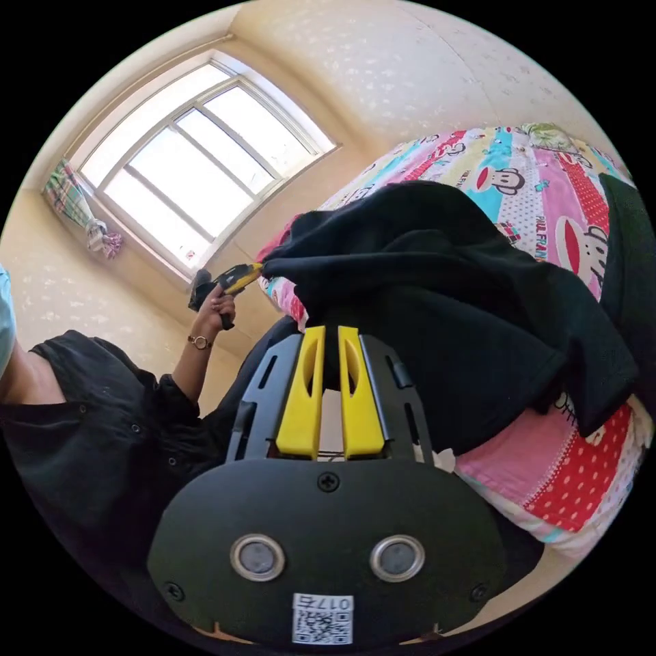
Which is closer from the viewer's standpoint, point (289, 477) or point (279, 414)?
point (289, 477)

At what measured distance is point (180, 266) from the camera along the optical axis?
134.6cm

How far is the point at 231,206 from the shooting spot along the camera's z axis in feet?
4.773

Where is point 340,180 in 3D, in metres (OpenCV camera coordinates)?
(0.112, -1.567, 1.586)

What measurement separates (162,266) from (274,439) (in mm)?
1830

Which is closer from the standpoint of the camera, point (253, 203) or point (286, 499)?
point (286, 499)

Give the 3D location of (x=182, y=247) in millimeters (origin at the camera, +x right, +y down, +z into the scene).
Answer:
(-1348, -801, 1350)

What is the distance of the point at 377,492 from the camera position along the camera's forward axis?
0.135 feet

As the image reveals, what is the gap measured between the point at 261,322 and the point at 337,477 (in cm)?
191.7

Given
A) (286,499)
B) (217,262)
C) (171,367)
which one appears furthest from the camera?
(217,262)

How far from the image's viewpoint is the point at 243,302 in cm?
167.1

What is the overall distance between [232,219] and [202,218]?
0.967 feet

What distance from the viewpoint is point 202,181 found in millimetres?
1202

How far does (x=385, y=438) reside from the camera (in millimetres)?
61

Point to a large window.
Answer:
(198, 165)

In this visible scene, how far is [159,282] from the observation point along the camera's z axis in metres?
1.187

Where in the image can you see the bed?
[567, 472]

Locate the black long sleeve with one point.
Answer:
(451, 301)

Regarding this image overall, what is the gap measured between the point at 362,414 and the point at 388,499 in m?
0.033

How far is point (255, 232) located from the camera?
59.70 inches
